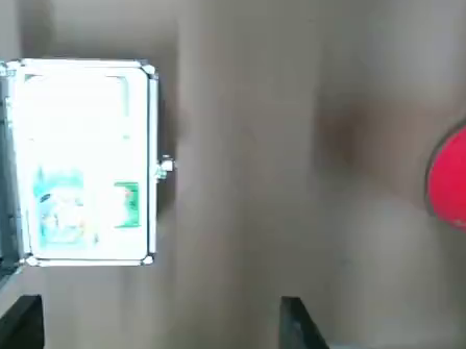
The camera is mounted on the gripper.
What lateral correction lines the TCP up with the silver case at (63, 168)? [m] 0.150 m left
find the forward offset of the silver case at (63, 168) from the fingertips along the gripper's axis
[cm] 35.0 cm
